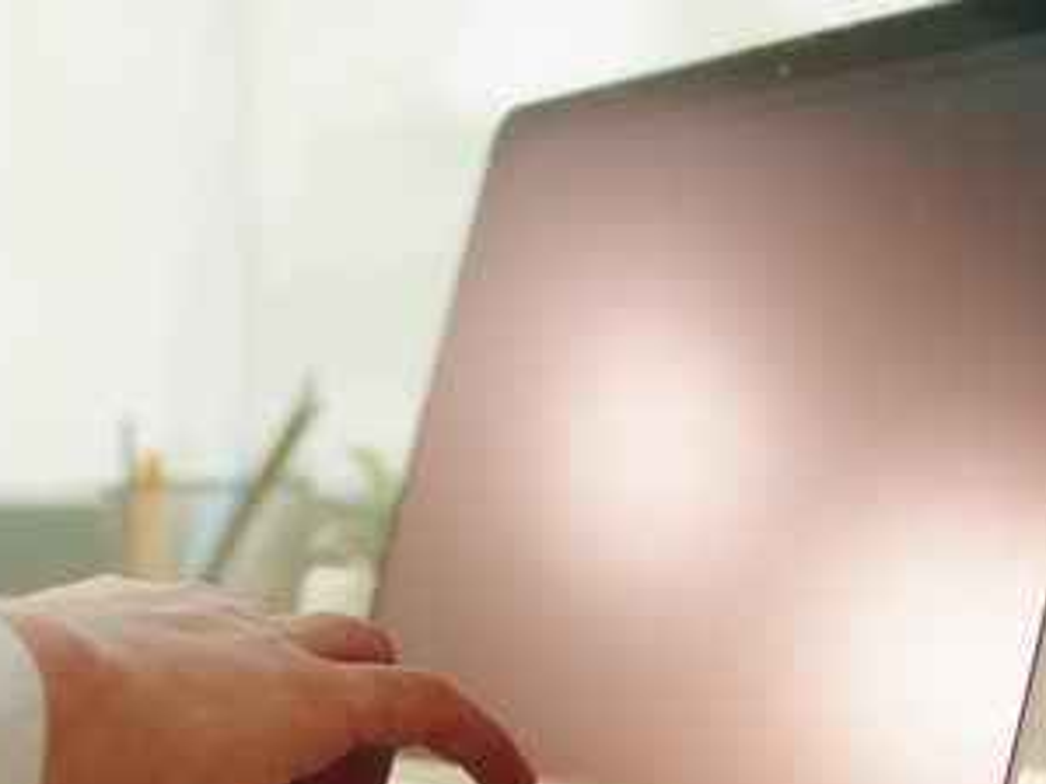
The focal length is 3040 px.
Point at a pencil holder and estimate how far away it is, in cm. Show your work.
Position in the image: (211, 537)
Endpoints: (106, 526), (309, 544)
Size in the image = √((309 − 106)² + (544 − 526)²) = 204 px
Physical size ≈ 9.5 cm
Depth = focal length × physical size ÷ size in the image = 3040 × 9.5 ÷ 204 = 141.6 cm
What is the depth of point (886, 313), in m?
0.904
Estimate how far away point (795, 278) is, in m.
0.943
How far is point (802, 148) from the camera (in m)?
0.957
